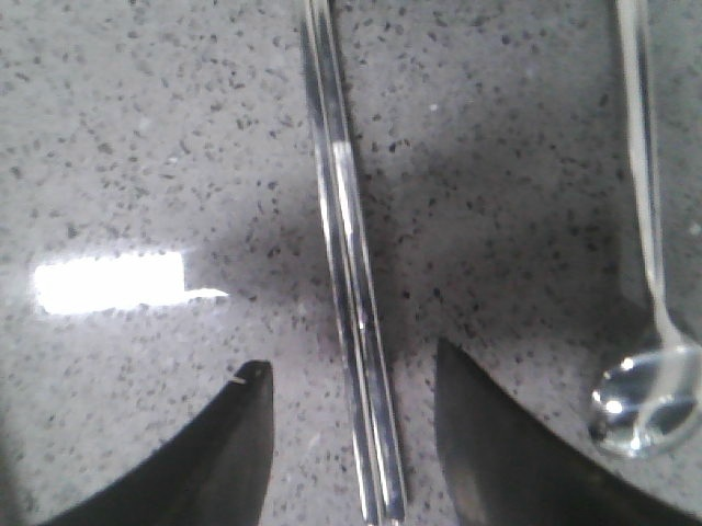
Relative to my fingertips, how far to the side is the spoon located at <647, 397> (centimeters)? Return JSON. Count right as positive.
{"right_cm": 8.6}
How far does the TCP still need to travel forward to reach the level of the spoon located at <647, 397> (centimeters)? Return JSON.
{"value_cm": 4.0}
